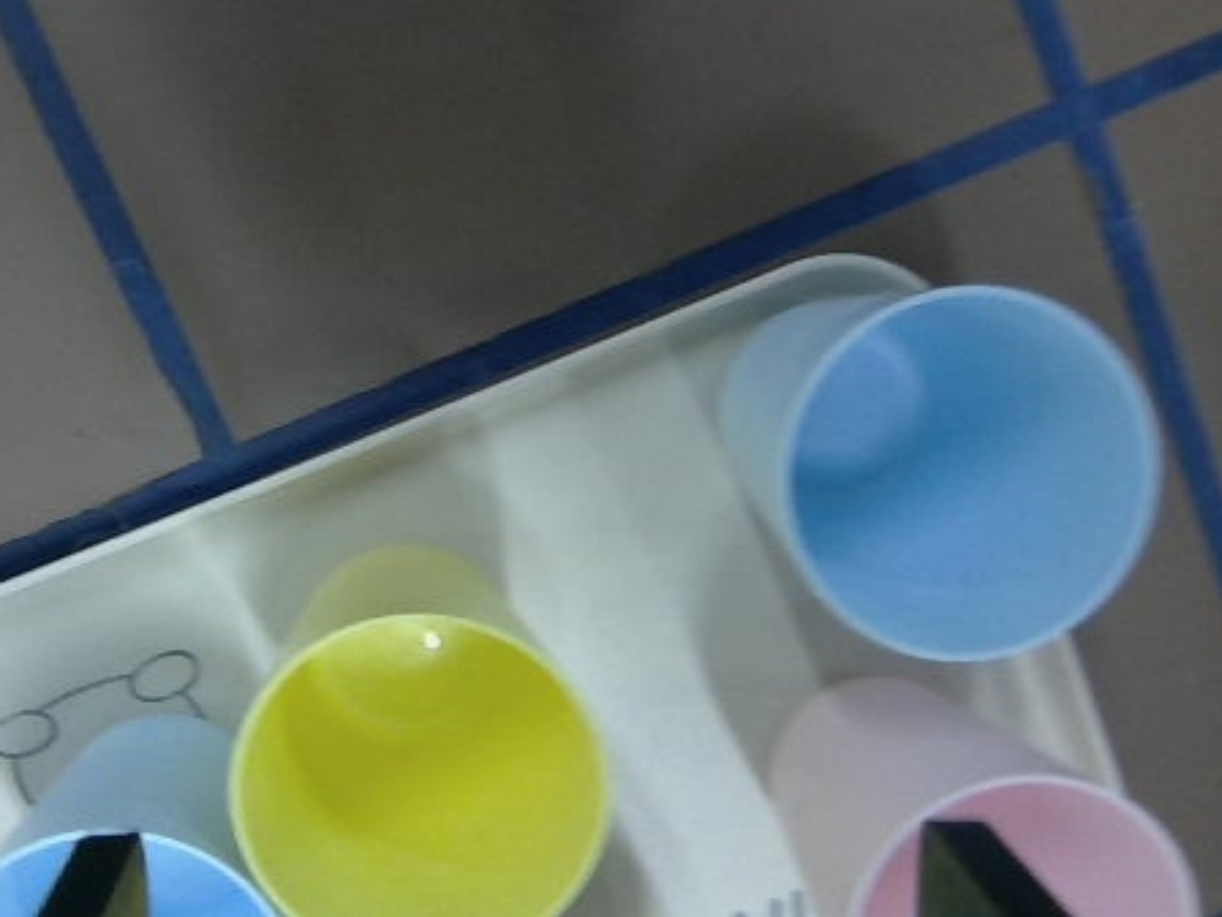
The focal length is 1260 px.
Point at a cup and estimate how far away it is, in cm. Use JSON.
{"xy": [948, 453], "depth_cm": 28.6}
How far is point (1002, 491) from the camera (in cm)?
27.6
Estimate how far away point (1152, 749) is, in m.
0.315
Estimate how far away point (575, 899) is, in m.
0.314
